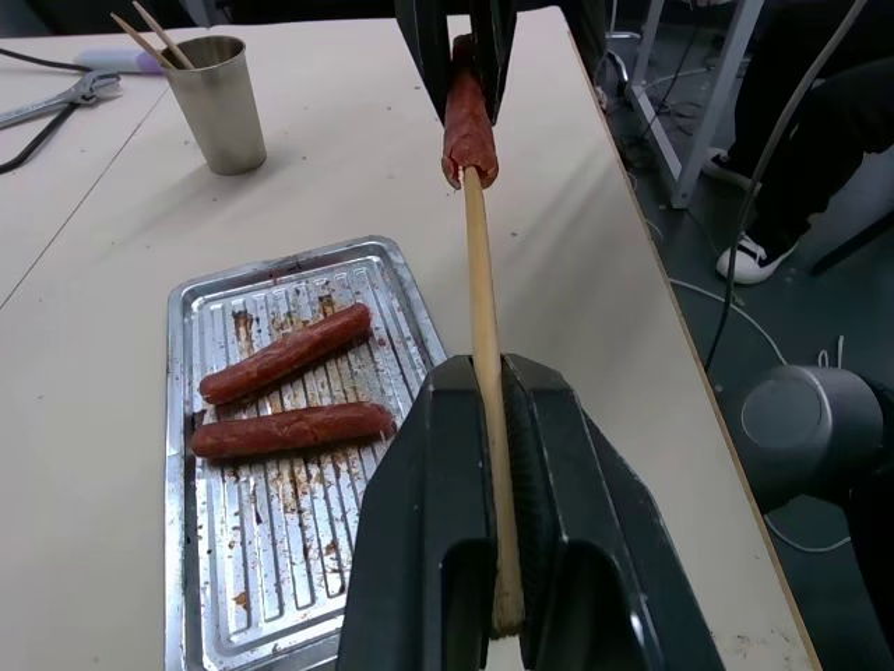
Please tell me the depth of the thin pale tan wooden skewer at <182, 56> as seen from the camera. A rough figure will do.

394mm

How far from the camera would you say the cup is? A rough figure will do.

388mm

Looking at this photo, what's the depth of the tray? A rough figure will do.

224mm

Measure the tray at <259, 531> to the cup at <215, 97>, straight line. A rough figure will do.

312mm

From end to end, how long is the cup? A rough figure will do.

99mm

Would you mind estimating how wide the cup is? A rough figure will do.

51mm

